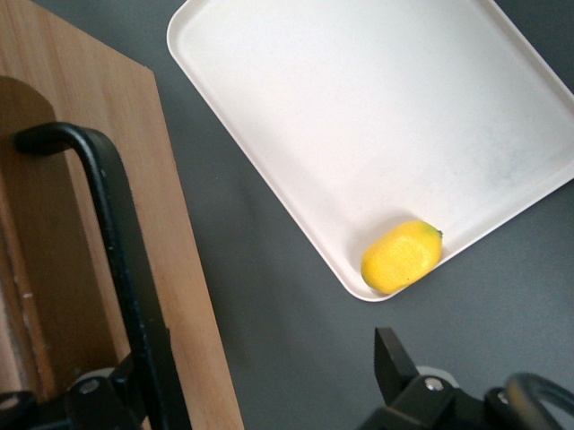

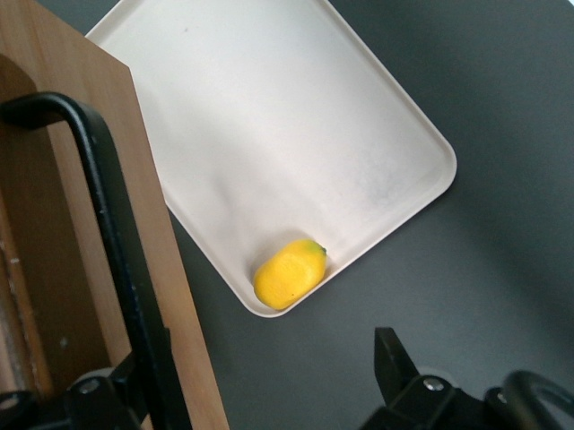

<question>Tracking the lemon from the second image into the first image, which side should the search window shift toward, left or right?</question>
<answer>right</answer>
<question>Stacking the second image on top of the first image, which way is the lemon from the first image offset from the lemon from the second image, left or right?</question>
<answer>right</answer>
